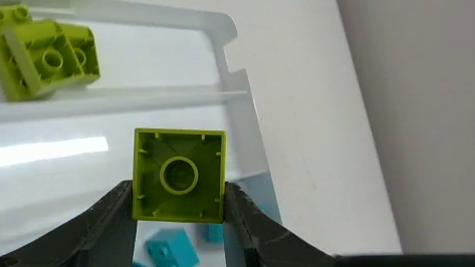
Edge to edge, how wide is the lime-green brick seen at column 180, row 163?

32 mm

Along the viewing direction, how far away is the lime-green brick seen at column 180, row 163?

141 mm

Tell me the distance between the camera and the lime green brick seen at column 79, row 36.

290 mm

